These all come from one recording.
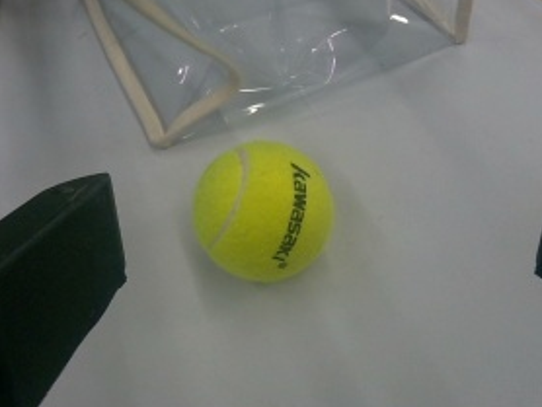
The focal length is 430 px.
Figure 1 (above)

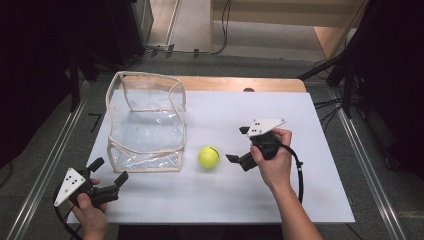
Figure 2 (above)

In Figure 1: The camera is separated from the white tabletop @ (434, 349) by 19.9 centimetres.
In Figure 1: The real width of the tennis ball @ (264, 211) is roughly 6.2 centimetres.
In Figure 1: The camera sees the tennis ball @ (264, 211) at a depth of 17.4 centimetres.
